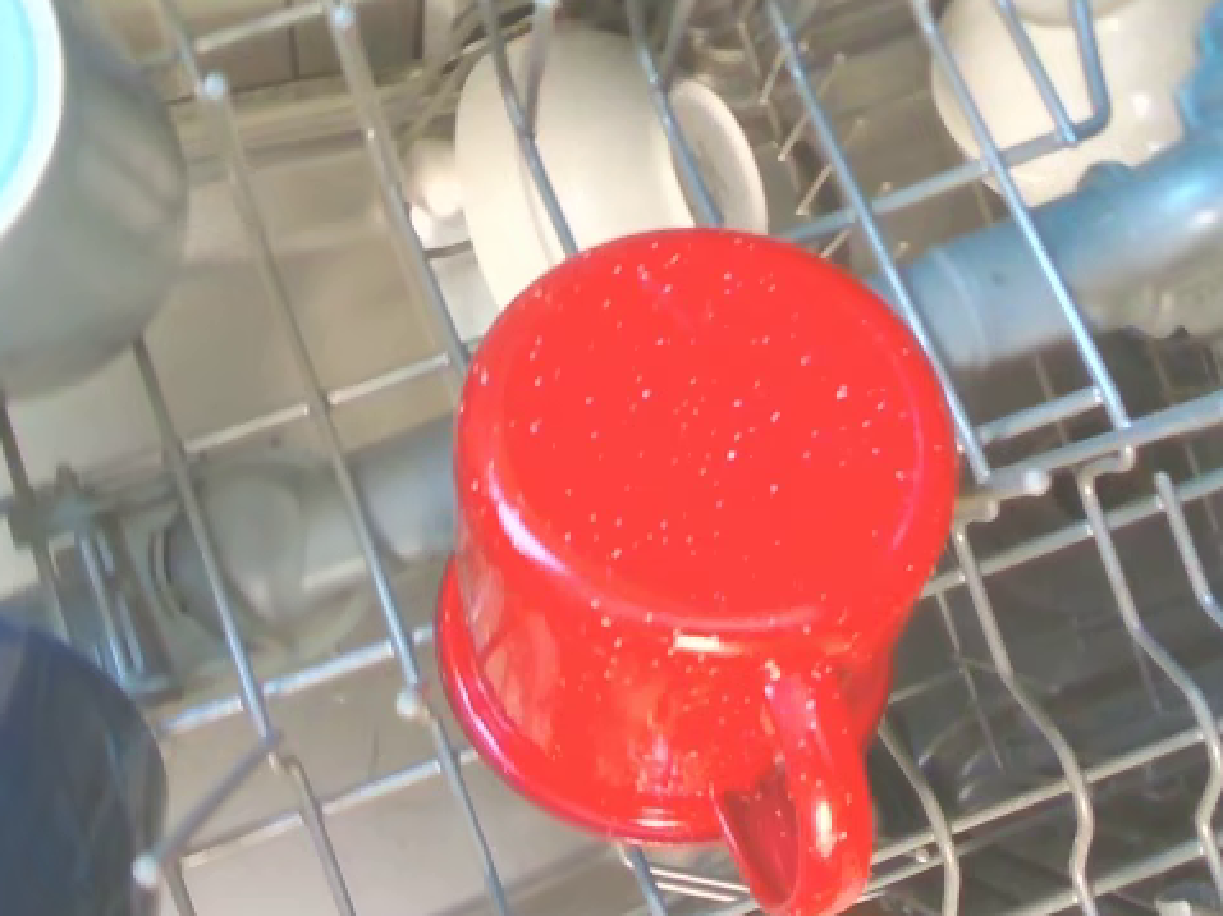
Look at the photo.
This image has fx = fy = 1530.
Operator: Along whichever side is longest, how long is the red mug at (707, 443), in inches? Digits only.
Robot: 4.4
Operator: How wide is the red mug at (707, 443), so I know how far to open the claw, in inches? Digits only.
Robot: 2.8
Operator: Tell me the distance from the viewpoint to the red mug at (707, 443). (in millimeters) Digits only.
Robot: 233
